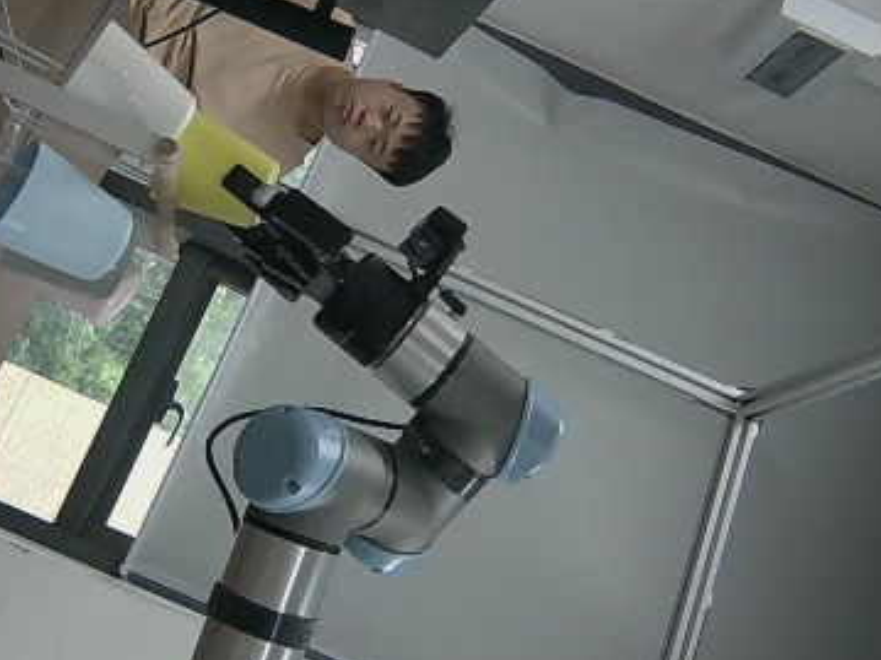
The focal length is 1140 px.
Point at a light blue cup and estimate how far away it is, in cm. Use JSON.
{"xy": [47, 214], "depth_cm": 74.3}
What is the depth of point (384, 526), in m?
0.848
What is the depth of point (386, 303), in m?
0.909
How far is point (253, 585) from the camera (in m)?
0.779
